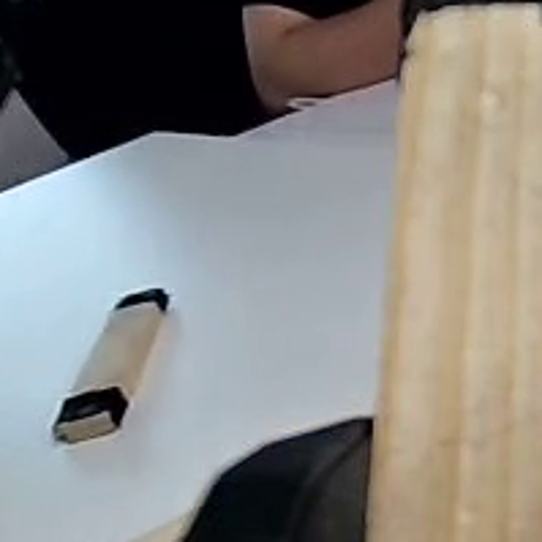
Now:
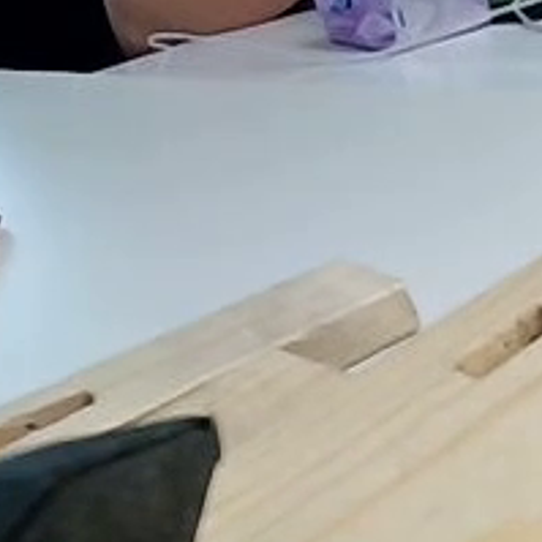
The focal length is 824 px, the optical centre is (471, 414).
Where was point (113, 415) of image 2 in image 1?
hidden
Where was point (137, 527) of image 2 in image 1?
on the gripper
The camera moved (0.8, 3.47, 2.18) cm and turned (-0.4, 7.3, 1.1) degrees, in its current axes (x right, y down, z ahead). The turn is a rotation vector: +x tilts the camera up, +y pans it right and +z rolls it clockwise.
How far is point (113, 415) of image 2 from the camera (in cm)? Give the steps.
Match in image 1: hidden, so can't triangulate
Depth by eye ~ 21.4 cm
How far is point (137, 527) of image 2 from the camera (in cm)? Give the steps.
Match in image 1: it moves with the camera, so can't triangulate
Depth by eye ~ 8.2 cm
